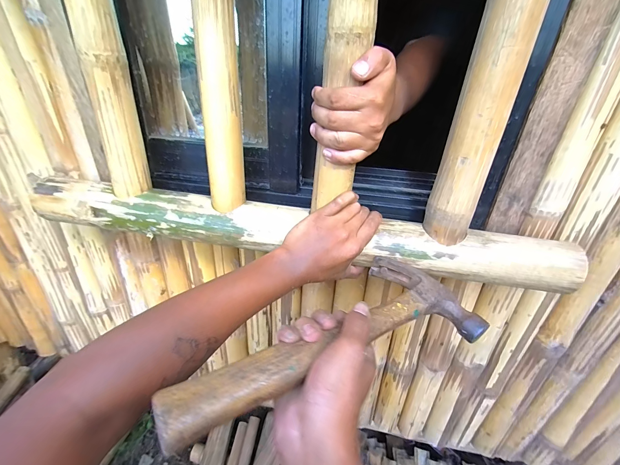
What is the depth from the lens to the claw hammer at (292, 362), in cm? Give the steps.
Edges: (158, 441), (484, 319)
Real size across the line of sight ≈ 31.9 cm
Size in pixels = √((484 - 158)² + (441 - 319)²) = 348 px
Focal length ≈ 290 px
Distance from the camera = focal length · real size / size in pixels = 290 · 31.9 / 348 = 26.6 cm
